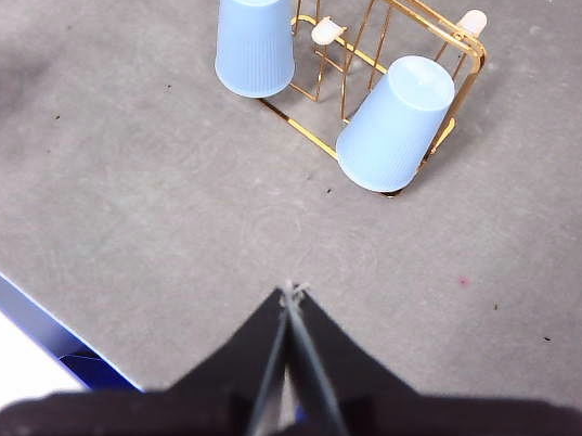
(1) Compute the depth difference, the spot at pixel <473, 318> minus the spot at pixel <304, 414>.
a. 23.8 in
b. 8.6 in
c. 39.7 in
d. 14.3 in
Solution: d. 14.3 in
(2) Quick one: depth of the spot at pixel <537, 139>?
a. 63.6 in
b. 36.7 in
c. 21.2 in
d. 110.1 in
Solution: c. 21.2 in
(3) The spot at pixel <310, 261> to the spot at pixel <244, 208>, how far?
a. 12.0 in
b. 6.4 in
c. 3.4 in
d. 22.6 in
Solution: c. 3.4 in
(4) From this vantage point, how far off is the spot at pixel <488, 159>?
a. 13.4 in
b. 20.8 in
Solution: b. 20.8 in
